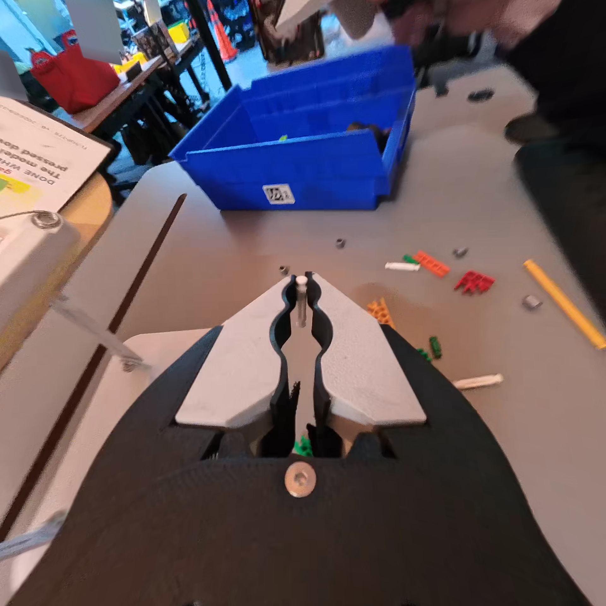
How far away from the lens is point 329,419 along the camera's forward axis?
72mm

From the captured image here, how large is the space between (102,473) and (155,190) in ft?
2.058

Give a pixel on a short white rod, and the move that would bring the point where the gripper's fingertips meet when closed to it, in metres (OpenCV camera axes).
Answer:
(301, 303), offset (-0.001, 0.016, -0.011)

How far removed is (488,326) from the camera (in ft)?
0.711

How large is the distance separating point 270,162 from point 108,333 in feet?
0.819

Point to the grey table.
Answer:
(229, 249)

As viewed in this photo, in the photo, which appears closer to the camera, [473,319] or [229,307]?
[473,319]

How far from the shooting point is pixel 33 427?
29.2 centimetres

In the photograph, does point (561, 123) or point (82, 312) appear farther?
point (561, 123)

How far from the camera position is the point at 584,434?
165 mm

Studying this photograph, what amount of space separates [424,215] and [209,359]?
30.5cm

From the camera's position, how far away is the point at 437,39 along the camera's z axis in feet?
4.437

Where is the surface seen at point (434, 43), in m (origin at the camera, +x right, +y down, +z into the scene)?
(0.710, -1.397, 1.370)

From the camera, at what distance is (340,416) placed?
0.223 feet

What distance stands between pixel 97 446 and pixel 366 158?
396 mm

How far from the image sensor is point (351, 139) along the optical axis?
0.250 m

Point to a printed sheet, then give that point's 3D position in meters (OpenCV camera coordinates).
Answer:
(32, 164), at (-0.176, -0.090, 0.166)

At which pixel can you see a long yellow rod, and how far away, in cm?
[562,303], 20.5 cm

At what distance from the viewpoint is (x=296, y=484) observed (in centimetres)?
5.2

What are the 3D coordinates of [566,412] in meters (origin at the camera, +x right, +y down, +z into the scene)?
(0.180, 0.075, 0.174)

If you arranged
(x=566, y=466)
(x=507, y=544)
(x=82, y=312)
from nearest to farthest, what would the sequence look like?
(x=507, y=544) → (x=566, y=466) → (x=82, y=312)

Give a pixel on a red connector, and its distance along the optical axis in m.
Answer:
[474,282], 0.238 m
